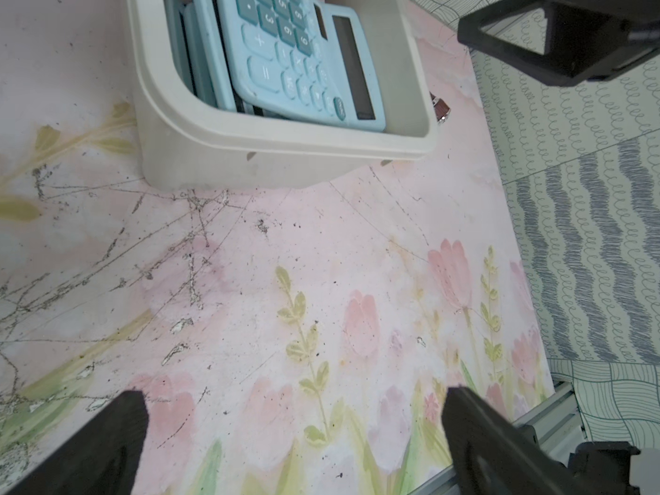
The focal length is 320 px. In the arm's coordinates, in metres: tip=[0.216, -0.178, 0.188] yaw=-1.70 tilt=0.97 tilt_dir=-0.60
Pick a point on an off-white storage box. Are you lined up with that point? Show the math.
Off-white storage box: pixel (293, 151)
Spot straight below the gripper: (163, 375)
Gap right in the image ~ 0.020 m
Gap up in the image ~ 0.109 m
Image right, in the arm's axes = (cos(yaw), sin(yaw)) = (cos(-1.70), sin(-1.70)) = (-0.129, -0.992)
Image up, in the arm's axes = (-sin(yaw), cos(yaw)) = (0.992, -0.129)
Move = gap right * image right + gap up * image up = 0.020 * (-0.129, -0.992) + 0.109 * (0.992, -0.129) = (0.106, -0.034) m
New position = tip + move = (0.216, -0.178) + (0.106, -0.034) = (0.322, -0.212) m
Distance to move = sqrt(0.106**2 + (-0.034)**2) = 0.111 m
Lined up (within 0.02 m)? 0.111 >= 0.02, so no
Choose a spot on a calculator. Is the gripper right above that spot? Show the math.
Calculator: pixel (302, 71)
Spot straight below the gripper: (163, 375)
Gap right in the image ~ 0.039 m
Gap up in the image ~ 0.186 m
Image right, in the arm's axes = (cos(yaw), sin(yaw)) = (cos(-1.70), sin(-1.70)) = (-0.129, -0.992)
Image up, in the arm's axes = (-sin(yaw), cos(yaw)) = (0.992, -0.129)
Move = gap right * image right + gap up * image up = 0.039 * (-0.129, -0.992) + 0.186 * (0.992, -0.129) = (0.179, -0.063) m
New position = tip + move = (0.216, -0.178) + (0.179, -0.063) = (0.395, -0.241) m
Distance to move = sqrt(0.179**2 + (-0.063)**2) = 0.190 m
Lined up (within 0.02 m)? 0.190 >= 0.02, so no
